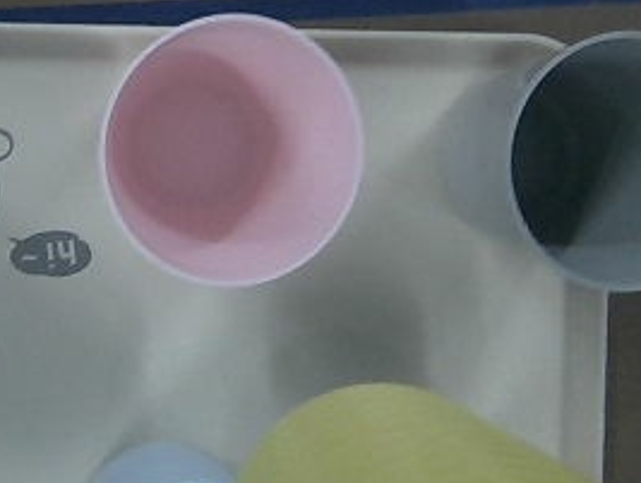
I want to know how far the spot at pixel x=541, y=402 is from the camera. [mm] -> 432 mm
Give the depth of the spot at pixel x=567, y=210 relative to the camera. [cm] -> 41.8 cm
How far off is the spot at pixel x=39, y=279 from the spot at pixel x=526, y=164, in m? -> 0.182 m
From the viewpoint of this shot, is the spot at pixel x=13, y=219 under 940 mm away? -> yes
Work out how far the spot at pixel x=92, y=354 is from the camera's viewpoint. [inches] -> 15.4 in
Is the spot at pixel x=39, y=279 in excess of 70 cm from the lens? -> no
